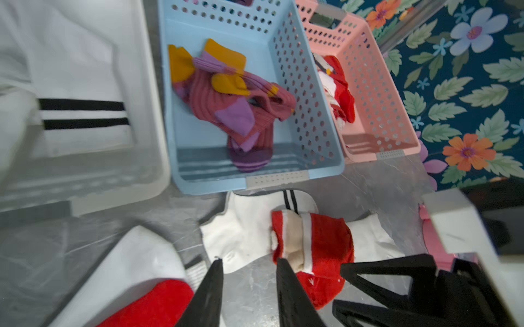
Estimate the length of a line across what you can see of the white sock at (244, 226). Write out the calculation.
Physical size ~ 14.5 cm
Edges: (209, 258), (287, 190)
Size in pixels = sqrt((287 - 209)**2 + (258 - 190)**2) = 103 px
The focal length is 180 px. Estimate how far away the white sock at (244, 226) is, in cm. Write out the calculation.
Distance = focal length * physical size / size in pixels = 180 * 14.5 / 103 = 25.3 cm
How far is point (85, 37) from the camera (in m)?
0.205
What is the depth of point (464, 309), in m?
0.119
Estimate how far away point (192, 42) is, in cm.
30.0
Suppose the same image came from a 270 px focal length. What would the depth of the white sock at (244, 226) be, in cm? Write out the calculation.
Distance = focal length * physical size / size in pixels = 270 * 14.5 / 103 = 38.0 cm
